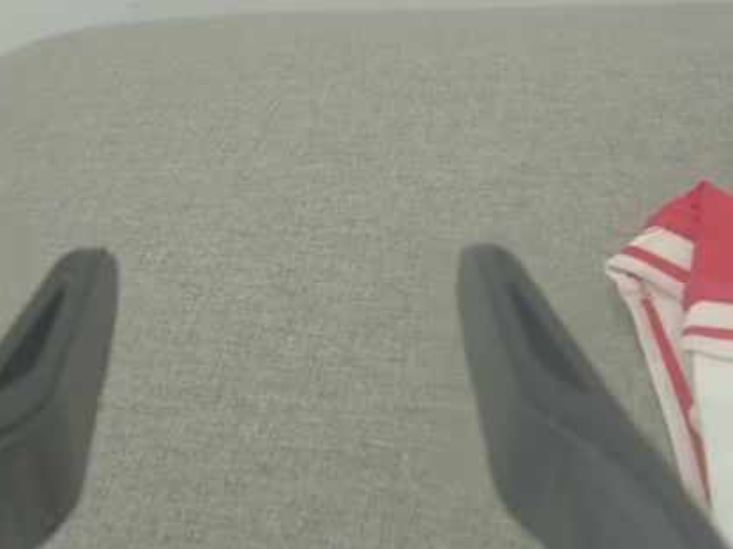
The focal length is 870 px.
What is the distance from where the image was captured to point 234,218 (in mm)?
317

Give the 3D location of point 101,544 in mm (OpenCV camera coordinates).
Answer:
(-67, 68, 220)

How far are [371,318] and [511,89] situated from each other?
15.7cm

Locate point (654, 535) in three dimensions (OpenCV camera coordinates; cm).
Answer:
(2.3, 2.0, 7.0)

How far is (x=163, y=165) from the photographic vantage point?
0.355 metres

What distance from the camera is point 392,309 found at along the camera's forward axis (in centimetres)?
26.9

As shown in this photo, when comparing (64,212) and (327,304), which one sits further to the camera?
(64,212)

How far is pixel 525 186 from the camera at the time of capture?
31.0cm

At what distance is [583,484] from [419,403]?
0.543 ft

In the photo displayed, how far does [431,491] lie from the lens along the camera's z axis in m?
0.221

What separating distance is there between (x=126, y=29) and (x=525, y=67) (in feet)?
0.836

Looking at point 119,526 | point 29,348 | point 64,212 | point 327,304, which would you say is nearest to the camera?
point 29,348

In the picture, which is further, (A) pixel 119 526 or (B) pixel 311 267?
(B) pixel 311 267

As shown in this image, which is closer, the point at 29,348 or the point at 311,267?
the point at 29,348

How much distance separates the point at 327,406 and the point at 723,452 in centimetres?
10.1

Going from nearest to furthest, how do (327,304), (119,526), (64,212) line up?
(119,526) → (327,304) → (64,212)

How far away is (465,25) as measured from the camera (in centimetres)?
45.1

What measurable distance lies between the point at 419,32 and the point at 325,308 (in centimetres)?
22.5

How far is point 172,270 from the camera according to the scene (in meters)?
0.296

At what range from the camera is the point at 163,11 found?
721mm

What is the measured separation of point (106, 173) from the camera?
357 millimetres

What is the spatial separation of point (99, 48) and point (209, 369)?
30.2 centimetres

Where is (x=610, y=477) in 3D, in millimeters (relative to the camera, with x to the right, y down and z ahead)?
(21, 17, 75)
